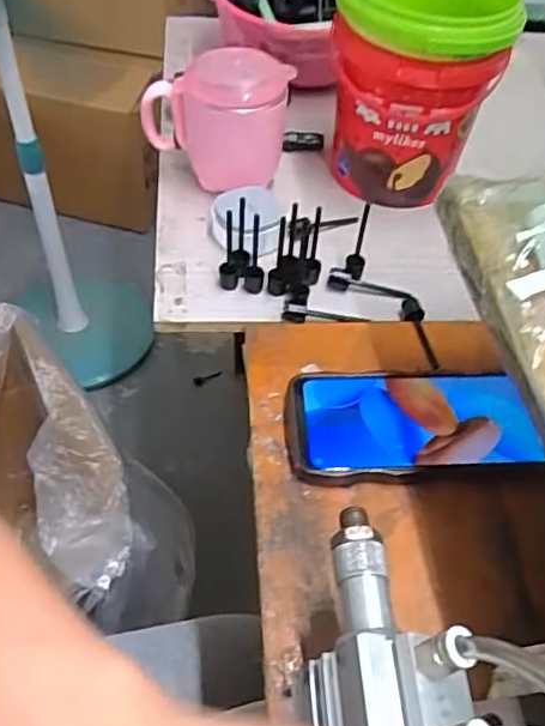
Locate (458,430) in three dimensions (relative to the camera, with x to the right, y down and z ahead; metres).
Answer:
(0.115, 0.042, 0.414)

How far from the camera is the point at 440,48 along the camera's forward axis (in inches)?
18.92

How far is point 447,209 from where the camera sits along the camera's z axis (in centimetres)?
37.3

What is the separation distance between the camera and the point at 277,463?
407 millimetres

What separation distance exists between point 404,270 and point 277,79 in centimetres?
17.0

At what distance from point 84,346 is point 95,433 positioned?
0.897m

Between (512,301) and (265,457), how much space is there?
17.2 centimetres

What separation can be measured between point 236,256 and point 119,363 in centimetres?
114.1

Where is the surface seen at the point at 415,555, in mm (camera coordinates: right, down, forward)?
(80, 107, 366)

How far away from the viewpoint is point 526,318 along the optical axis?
306mm

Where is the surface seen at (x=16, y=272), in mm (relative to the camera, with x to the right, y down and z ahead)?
(-581, -201, 1571)

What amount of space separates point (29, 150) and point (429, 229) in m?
0.779

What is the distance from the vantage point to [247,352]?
1.539 feet

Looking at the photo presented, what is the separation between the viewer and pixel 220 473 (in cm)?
119.8

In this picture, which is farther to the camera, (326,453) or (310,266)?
(310,266)

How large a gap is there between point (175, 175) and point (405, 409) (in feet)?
1.002

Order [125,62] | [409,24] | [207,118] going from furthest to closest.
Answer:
[125,62] → [207,118] → [409,24]

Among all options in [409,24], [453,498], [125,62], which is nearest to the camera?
[453,498]

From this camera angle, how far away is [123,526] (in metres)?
0.681

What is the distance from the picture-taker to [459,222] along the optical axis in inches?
14.20

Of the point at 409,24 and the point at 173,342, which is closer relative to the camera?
the point at 409,24

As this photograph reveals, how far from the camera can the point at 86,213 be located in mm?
1682

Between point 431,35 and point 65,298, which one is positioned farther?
point 65,298
